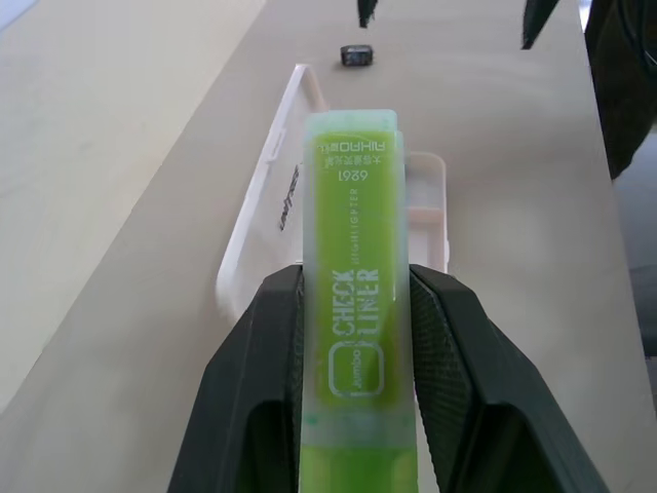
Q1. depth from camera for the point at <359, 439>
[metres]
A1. 0.083

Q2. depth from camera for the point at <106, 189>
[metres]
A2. 0.329

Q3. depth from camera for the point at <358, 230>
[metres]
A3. 0.090

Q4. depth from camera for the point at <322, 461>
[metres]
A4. 0.083

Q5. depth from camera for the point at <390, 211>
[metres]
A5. 0.092

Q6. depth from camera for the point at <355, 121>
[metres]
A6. 0.097

